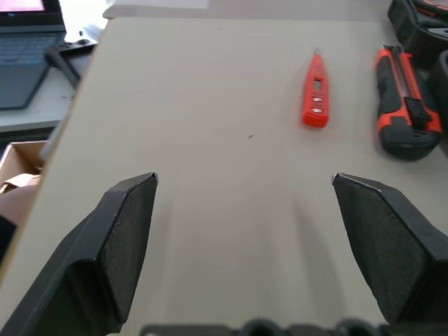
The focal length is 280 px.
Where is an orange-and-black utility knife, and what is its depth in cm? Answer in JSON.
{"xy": [409, 129], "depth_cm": 16.8}
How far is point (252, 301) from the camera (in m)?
0.119
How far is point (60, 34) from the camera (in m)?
0.567
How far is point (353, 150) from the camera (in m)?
0.173
